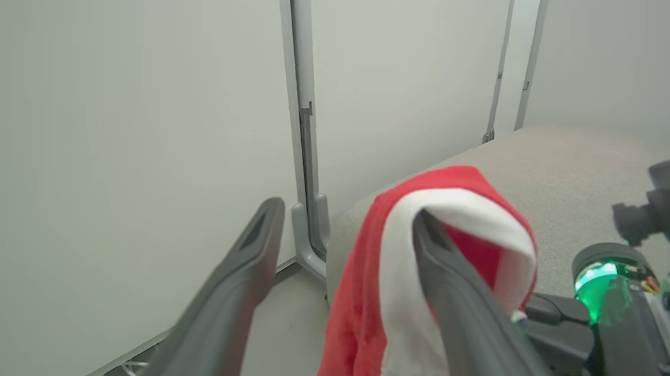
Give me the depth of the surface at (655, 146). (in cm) 78.2 cm.
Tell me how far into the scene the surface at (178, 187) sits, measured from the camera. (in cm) 61.4 cm.
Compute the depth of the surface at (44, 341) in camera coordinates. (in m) 0.537 m.
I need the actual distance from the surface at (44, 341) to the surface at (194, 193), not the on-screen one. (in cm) 34.7 cm.
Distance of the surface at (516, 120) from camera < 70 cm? No.
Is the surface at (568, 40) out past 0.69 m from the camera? Yes.
